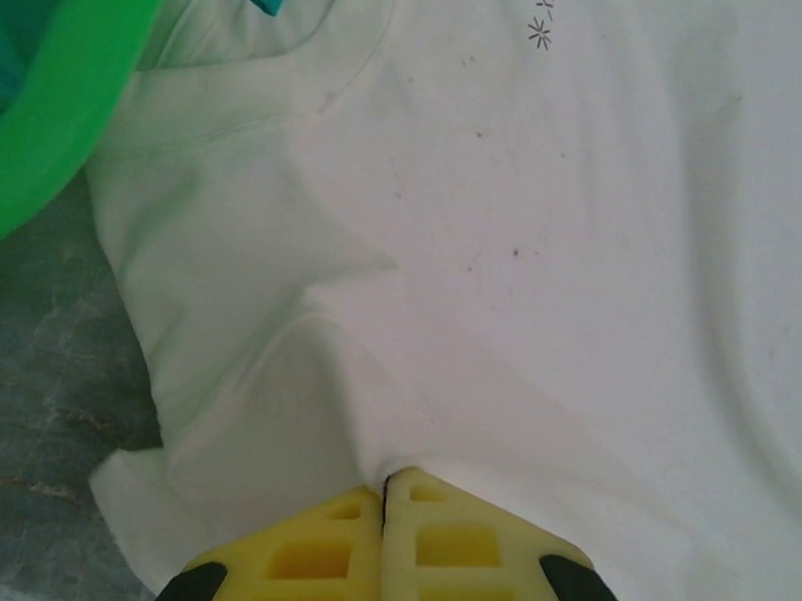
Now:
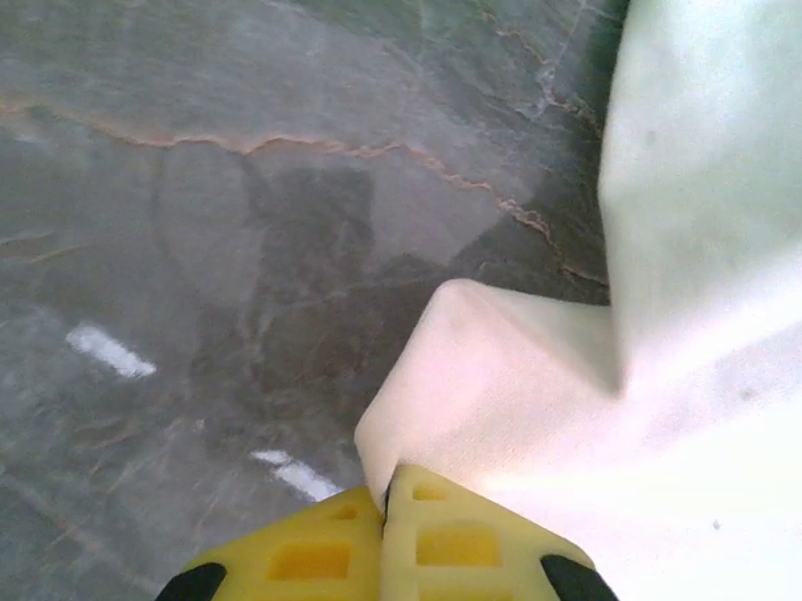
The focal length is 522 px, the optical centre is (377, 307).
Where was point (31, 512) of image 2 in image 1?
out of view
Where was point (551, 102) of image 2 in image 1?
[56, 416]
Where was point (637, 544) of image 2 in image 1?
out of view
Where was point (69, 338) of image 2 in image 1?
out of view
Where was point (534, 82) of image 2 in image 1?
[40, 407]
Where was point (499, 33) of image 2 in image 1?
[7, 384]
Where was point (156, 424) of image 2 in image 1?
out of view
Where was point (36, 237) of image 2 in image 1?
out of view
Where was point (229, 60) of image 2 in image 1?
out of view
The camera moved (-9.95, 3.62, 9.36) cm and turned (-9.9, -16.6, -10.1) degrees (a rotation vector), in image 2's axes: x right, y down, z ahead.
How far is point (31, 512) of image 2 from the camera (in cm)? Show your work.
Match in image 1: out of view, so can't triangulate
Depth ~ 12.2 cm
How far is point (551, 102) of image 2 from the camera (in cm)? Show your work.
Match in image 1: (56, 416)
Lens distortion: small
With the camera's turn undone = (56, 416) rotated by (9.9, 16.6, 10.1) degrees = (235, 279)
Disparity in x = 235 - 551 = -316 px
Pixels from centre = 235 - 377 = -142 px
Depth = (focal length * move right - pixels from centre * move ahead) / disparity = (522 * (-9.95) - (-142) * 9.36) / (-316) = (-5193.9 - (-1329.12)) / (-316) = -3864.78 / (-316) = 12.2 cm
